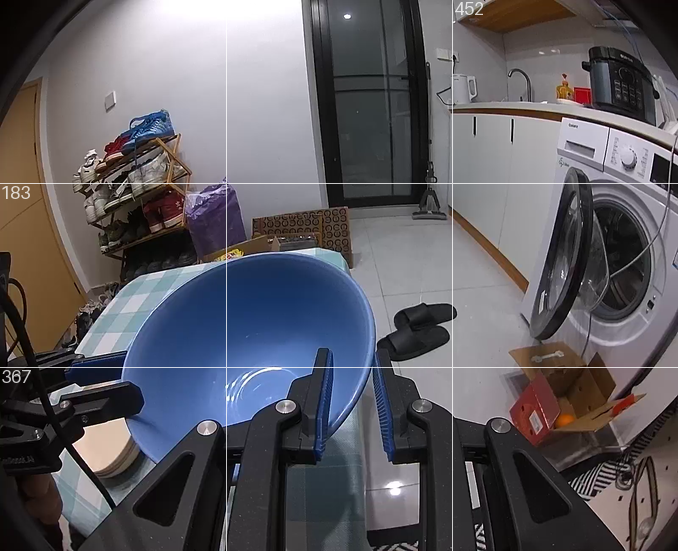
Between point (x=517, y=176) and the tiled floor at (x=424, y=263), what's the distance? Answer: about 69.0 cm
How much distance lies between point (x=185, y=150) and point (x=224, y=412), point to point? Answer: about 135.8 cm
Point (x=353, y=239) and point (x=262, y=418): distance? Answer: about 163.3 cm
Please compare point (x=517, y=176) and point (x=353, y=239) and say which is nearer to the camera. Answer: point (x=517, y=176)
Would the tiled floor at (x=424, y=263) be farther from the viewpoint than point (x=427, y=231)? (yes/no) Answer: no
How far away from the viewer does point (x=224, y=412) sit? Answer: about 16.8 cm
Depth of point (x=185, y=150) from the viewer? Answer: about 96.6 cm
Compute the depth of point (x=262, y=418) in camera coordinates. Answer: about 7.1 cm
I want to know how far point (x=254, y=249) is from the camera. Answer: about 107.2 cm
